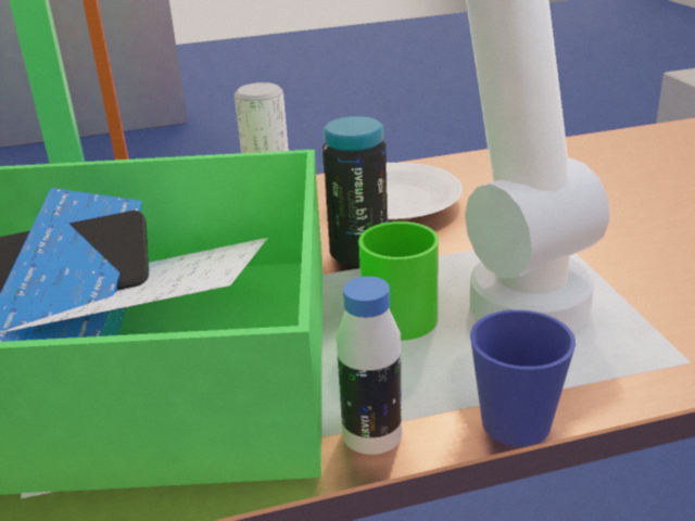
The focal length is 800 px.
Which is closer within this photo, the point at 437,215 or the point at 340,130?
the point at 340,130

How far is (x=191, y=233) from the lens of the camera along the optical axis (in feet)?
2.551

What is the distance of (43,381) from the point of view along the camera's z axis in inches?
19.56

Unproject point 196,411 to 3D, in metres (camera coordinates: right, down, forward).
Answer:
(-0.097, 0.097, 0.512)

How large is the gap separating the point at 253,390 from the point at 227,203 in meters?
0.297

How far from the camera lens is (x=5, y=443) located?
521mm

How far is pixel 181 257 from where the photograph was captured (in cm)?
73.6

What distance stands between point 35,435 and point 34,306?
0.101m

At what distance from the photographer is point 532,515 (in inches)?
61.09

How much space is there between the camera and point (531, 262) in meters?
0.625

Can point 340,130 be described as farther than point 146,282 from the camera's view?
Yes

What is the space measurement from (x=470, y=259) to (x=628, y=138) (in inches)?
15.57

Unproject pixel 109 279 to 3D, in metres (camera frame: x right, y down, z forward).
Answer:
(-0.183, 0.015, 0.612)

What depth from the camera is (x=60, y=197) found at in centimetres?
68.1

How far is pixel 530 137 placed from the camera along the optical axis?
0.616 metres

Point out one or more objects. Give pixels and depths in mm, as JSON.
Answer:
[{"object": "mug", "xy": [405, 272], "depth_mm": 644}, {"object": "bottle", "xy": [369, 368], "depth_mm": 522}, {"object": "jar", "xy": [353, 183], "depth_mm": 740}, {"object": "cup", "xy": [520, 390], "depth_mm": 525}]

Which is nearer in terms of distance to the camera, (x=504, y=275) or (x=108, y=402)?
(x=108, y=402)

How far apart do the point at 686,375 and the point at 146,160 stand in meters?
0.502
